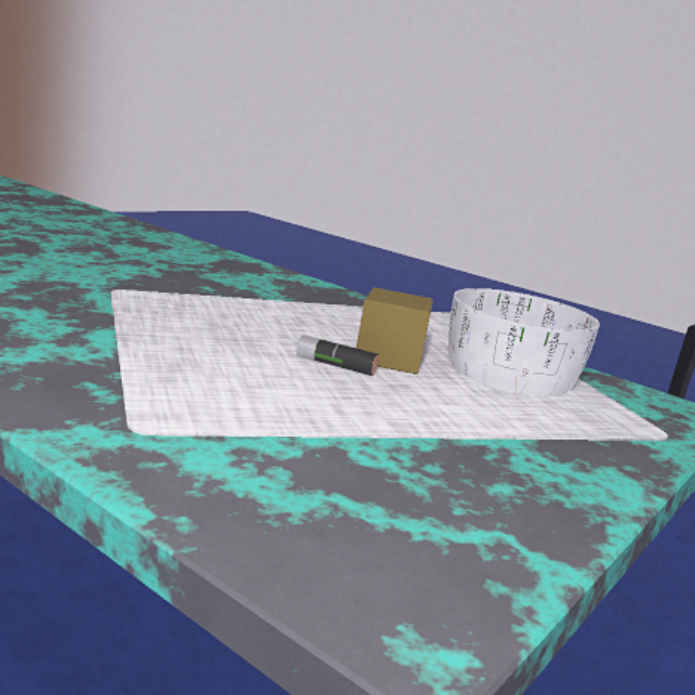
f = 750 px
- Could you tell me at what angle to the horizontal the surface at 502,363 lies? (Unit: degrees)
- 80 degrees
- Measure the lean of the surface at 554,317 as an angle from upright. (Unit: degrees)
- 2 degrees
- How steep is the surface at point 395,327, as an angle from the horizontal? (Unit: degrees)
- 90 degrees
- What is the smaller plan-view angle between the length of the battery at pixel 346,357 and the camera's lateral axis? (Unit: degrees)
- 20 degrees
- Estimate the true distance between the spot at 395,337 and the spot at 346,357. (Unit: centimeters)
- 5 cm
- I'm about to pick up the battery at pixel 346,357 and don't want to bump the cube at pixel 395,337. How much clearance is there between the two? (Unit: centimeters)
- 1 cm
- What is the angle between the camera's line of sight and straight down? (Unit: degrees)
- 73 degrees
